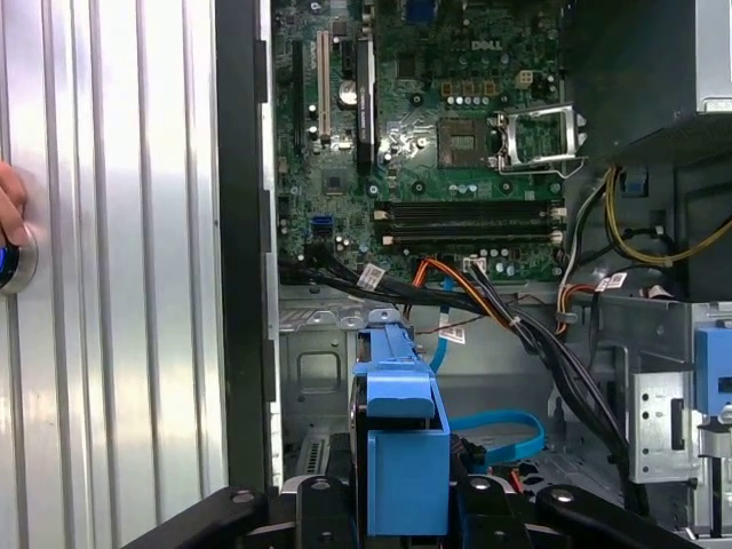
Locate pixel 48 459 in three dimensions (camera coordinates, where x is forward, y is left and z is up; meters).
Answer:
(0.394, 0.277, -0.158)

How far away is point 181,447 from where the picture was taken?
1.311 ft

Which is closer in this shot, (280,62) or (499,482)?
(499,482)

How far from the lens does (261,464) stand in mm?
227

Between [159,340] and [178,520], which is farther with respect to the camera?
[159,340]

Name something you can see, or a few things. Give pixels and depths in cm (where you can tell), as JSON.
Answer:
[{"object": "motherboard", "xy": [423, 127], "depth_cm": 38.4}, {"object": "blue flat cable", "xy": [539, 437]}]

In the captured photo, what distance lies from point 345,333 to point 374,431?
27.8 centimetres

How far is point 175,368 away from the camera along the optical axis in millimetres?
398

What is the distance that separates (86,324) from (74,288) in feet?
0.107

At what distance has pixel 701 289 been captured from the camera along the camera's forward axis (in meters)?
0.368

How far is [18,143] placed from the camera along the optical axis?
0.392 meters

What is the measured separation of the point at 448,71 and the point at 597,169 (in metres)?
0.153

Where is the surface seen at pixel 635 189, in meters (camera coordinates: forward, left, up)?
(0.400, -0.242, 0.081)

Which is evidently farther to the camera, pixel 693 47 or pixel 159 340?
pixel 159 340

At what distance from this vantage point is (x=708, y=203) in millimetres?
364

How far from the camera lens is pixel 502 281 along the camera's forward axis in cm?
39.0

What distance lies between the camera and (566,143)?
369 mm

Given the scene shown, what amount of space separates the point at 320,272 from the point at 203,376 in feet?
0.517
